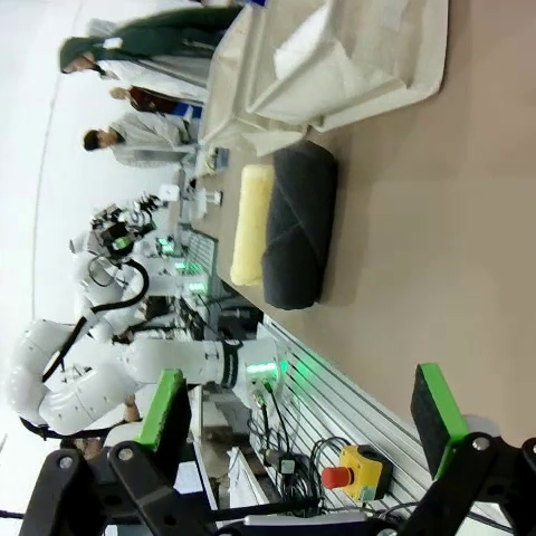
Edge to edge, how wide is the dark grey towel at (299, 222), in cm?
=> Roughly 8.2 centimeters.
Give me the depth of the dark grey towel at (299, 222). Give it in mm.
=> Somewhere near 506 millimeters.
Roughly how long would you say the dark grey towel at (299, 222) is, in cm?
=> It comes to about 21.7 centimeters.
